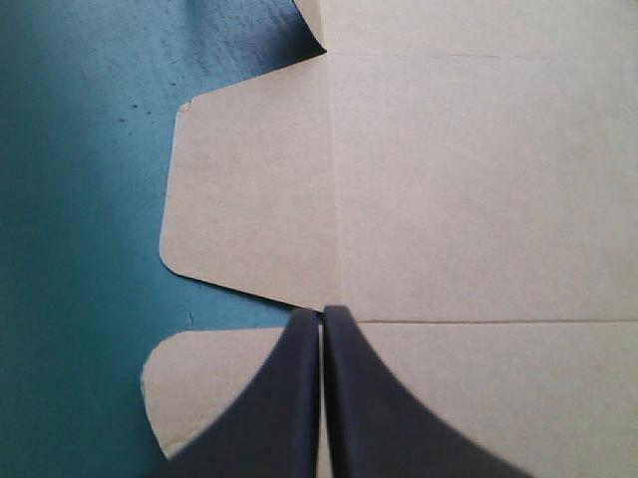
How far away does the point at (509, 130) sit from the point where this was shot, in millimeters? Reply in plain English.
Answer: From the viewpoint of this photo, the point at (509, 130) is 330mm away.
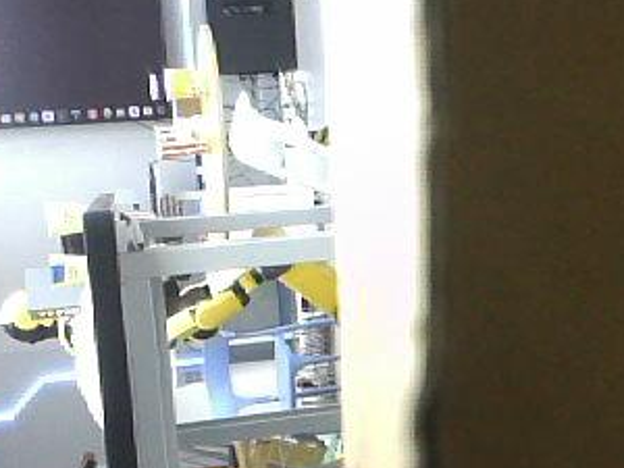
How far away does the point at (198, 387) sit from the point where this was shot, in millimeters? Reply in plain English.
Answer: From the viewpoint of this photo, the point at (198, 387) is 5389mm away.
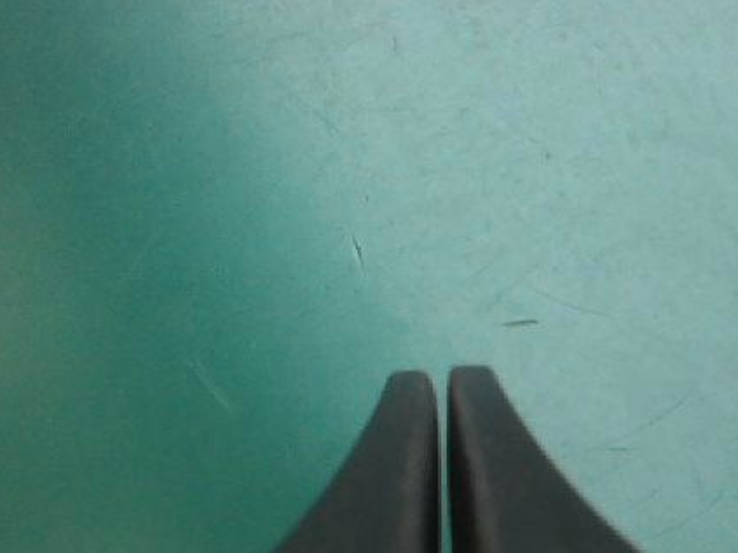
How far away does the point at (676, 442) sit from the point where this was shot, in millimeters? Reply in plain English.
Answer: From the viewpoint of this photo, the point at (676, 442) is 224mm away.
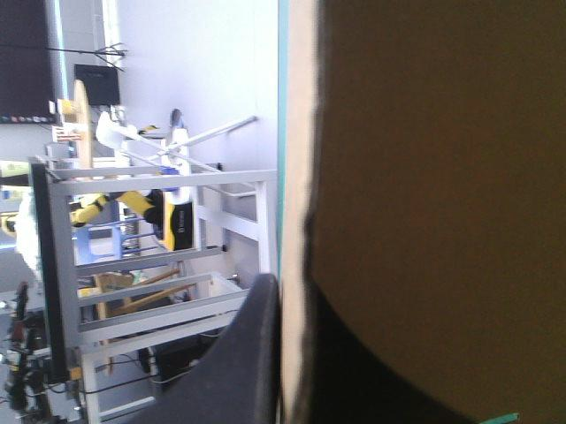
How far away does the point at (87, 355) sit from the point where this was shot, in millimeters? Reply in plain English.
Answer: From the viewpoint of this photo, the point at (87, 355) is 1985mm away.
